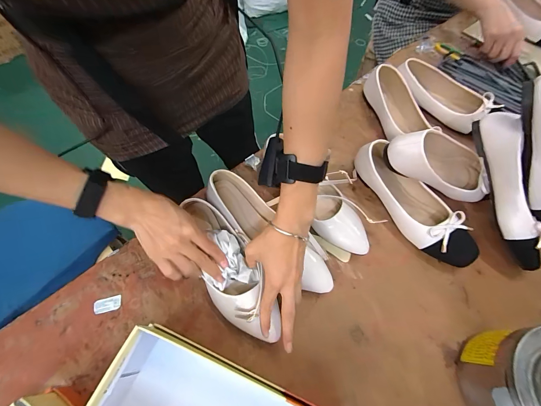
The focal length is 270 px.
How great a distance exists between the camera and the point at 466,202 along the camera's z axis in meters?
0.508

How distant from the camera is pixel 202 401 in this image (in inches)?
14.81

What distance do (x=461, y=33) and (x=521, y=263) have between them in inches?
25.11

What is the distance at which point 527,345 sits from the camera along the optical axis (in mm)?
318

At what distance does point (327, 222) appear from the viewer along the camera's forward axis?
47.3cm

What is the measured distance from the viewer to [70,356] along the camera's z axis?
0.392 meters

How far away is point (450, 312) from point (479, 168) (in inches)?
10.28

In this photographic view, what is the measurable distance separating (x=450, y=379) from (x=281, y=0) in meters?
2.141

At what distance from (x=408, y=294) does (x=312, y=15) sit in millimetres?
410

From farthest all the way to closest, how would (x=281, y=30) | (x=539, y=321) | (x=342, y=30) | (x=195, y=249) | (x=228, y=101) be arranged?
(x=281, y=30) > (x=228, y=101) > (x=539, y=321) > (x=195, y=249) > (x=342, y=30)

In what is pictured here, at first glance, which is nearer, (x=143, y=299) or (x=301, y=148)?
(x=301, y=148)

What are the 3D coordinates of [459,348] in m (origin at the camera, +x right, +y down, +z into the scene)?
(0.279, 0.214, 0.402)

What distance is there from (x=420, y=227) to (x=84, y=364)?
21.43 inches

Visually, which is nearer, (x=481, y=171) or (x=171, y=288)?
(x=171, y=288)

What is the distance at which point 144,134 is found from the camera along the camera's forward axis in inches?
20.17

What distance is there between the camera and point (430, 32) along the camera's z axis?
737 millimetres

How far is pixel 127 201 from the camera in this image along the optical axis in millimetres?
354

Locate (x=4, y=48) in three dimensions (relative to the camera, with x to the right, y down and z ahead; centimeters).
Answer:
(-150.4, -87.3, 154.3)

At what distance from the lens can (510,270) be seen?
0.462m

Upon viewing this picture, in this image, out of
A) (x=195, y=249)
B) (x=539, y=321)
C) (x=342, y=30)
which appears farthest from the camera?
(x=539, y=321)

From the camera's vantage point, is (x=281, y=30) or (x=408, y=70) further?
(x=281, y=30)

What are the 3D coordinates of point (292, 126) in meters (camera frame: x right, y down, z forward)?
(0.026, -0.088, 0.315)

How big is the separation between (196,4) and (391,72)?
410 mm
